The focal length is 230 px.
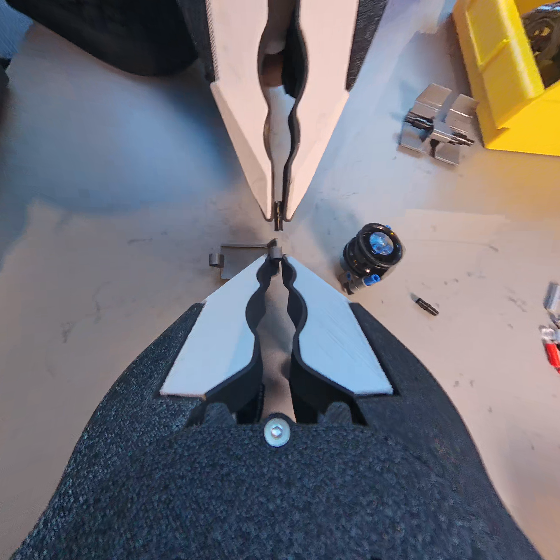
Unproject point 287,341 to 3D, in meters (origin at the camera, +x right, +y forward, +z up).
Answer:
(0.005, 0.157, -0.041)

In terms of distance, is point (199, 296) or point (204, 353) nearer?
point (204, 353)

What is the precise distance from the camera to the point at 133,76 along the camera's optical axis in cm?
19.3

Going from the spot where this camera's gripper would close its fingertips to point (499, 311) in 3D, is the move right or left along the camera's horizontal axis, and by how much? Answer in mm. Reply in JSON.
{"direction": "right", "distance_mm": 168}

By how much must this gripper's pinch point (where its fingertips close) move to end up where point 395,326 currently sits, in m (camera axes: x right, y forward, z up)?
(0.083, 0.015, -0.048)

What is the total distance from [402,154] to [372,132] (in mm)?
33

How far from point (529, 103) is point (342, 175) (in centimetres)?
13.5

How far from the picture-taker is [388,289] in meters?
0.174

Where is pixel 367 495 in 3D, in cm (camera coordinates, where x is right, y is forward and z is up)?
(1.6, 4.3, -3.9)

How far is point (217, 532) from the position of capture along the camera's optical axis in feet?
0.127

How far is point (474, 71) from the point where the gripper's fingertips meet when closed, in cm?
27.3

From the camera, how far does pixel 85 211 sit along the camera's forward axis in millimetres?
162

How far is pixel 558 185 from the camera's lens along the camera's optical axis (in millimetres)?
219

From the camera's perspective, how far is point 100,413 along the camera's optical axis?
5.8cm

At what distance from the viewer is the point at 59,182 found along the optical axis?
0.165 metres

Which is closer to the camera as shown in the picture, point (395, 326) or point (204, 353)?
point (204, 353)

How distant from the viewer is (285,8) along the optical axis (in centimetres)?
11.5

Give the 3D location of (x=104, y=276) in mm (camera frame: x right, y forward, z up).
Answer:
(-114, 153, 2)

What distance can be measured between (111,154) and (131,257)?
0.084m

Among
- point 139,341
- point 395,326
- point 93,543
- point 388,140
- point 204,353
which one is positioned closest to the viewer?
point 93,543

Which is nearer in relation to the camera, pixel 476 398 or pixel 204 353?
pixel 204 353

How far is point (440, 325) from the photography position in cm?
17.2

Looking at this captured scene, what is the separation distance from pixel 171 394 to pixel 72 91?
0.828 ft

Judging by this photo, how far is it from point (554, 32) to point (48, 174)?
0.431 meters

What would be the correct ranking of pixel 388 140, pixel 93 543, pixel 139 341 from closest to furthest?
pixel 93 543 < pixel 139 341 < pixel 388 140

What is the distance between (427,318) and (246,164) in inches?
6.34

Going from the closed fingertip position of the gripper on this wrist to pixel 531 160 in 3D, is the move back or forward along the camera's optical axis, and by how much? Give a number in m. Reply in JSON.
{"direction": "forward", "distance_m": 0.070}
